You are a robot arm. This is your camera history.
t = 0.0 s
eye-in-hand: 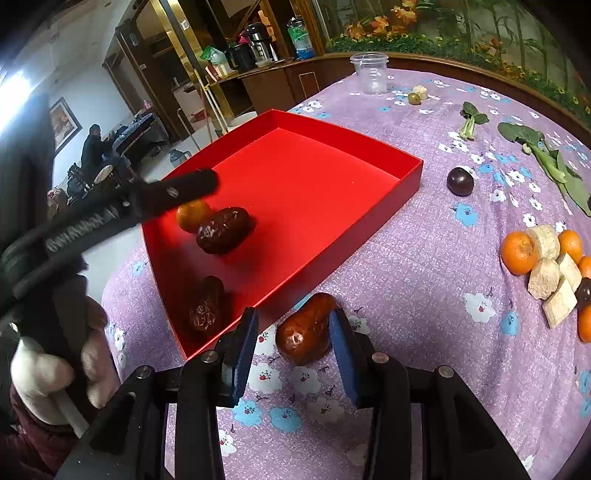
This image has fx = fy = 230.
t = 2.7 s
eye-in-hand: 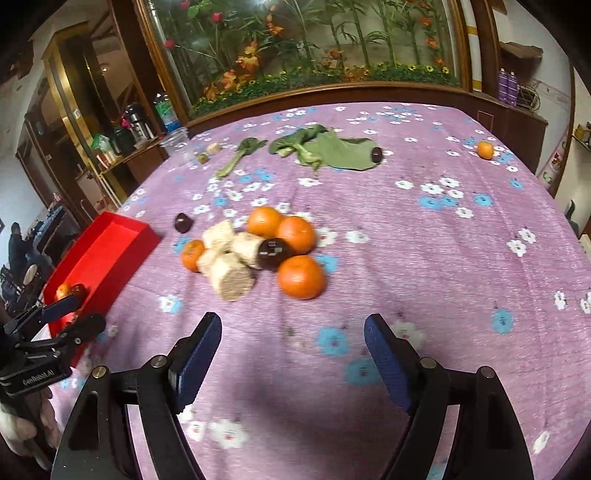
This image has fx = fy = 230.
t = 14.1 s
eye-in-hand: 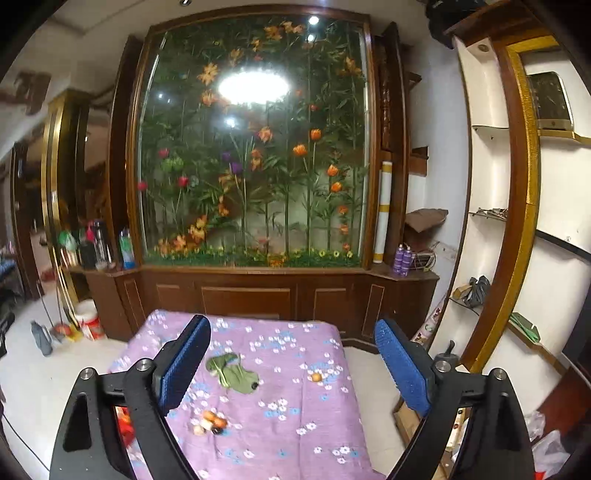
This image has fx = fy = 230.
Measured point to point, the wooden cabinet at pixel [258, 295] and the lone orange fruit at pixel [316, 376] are 101.2 cm apart.
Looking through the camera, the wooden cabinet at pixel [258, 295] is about 164.4 cm away.
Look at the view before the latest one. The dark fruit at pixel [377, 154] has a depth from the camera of 27.7 cm.
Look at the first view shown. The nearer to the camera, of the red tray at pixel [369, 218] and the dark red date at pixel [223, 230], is the red tray.
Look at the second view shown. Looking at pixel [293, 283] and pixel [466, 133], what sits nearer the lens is pixel [293, 283].
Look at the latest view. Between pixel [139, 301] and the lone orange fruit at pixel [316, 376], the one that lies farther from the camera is pixel [139, 301].
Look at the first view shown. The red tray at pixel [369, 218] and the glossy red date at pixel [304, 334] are 9.2 cm apart.
